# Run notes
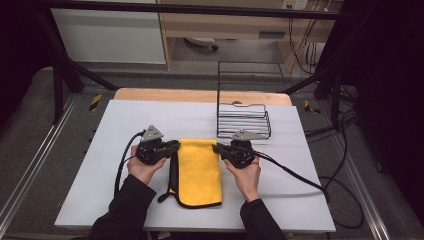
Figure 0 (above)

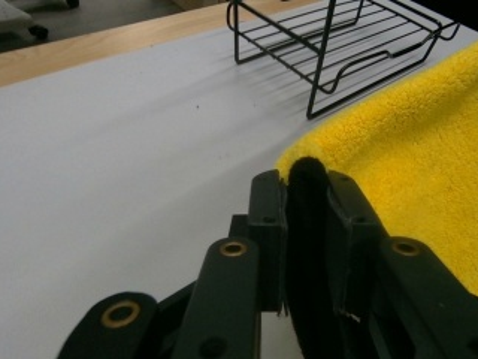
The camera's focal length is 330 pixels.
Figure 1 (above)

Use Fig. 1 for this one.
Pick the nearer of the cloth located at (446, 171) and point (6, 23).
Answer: the cloth located at (446, 171)
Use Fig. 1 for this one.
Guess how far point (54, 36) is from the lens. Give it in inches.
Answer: 59.6 inches
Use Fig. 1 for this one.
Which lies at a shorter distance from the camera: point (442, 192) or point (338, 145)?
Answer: point (338, 145)
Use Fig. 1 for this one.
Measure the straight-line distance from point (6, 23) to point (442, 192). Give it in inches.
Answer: 70.0 inches
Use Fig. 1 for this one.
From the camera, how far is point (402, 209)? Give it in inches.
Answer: 4.8 inches
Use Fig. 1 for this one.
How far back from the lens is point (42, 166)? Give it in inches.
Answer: 9.4 inches
